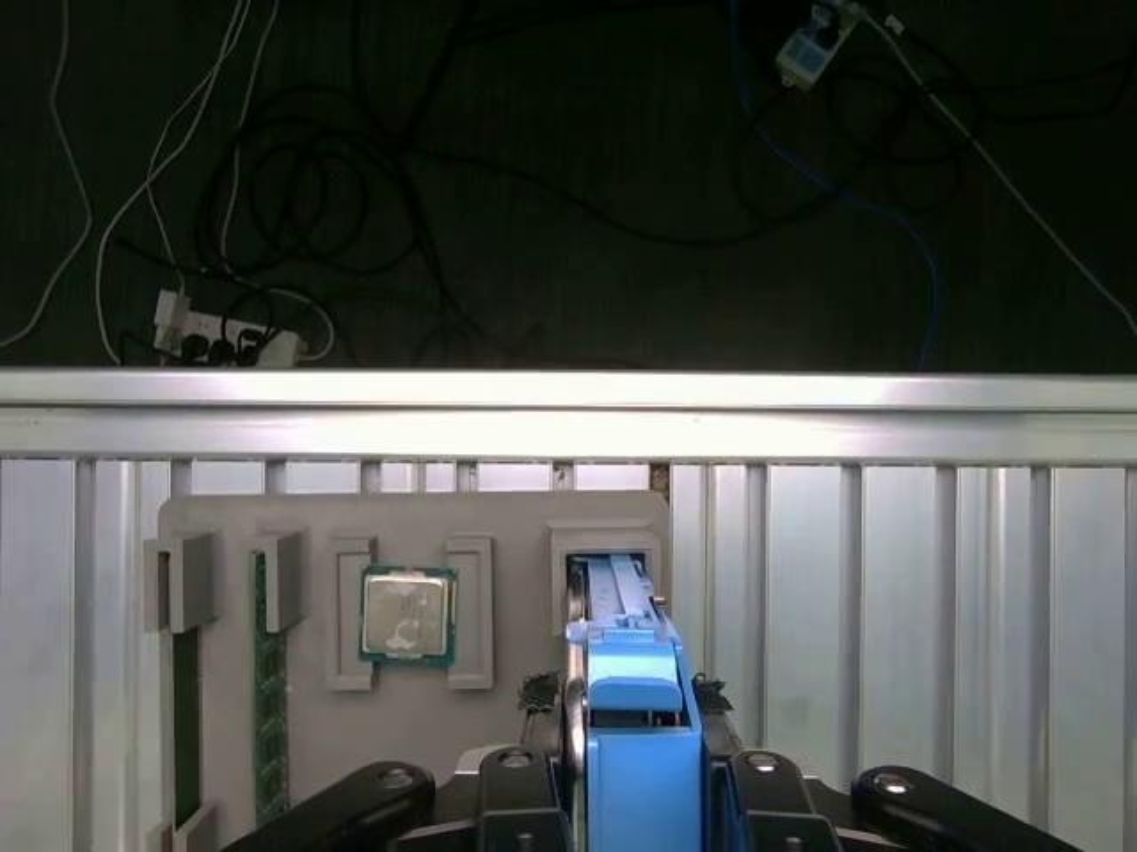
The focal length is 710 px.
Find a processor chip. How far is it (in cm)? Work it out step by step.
Location: (405, 615)
Endpoints: (359, 613), (455, 616)
Apparent size = sqrt((455 - 359)^2 + (616 - 613)^2) = 96 px
Real size: about 3.7 cm
Distance from the camera = focal length * real size / apparent size = 710 * 3.7 / 96 = 27.4 cm
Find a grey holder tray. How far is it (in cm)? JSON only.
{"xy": [517, 535], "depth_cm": 28.1}
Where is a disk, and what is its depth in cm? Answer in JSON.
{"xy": [631, 702], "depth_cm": 13.3}
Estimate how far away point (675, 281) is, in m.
1.107
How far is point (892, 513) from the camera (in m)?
0.289
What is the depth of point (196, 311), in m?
1.111
